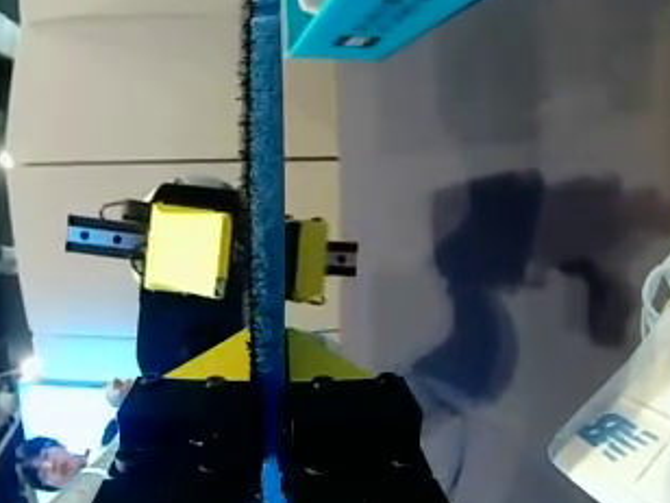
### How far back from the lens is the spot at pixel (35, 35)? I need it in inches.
approx. 58.5 in

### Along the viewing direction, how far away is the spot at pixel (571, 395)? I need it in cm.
approx. 32.5 cm

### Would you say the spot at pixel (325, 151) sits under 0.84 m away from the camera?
no

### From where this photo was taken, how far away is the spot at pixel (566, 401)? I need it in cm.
approx. 32.9 cm

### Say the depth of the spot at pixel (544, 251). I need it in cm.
approx. 35.6 cm

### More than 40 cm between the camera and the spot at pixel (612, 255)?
no

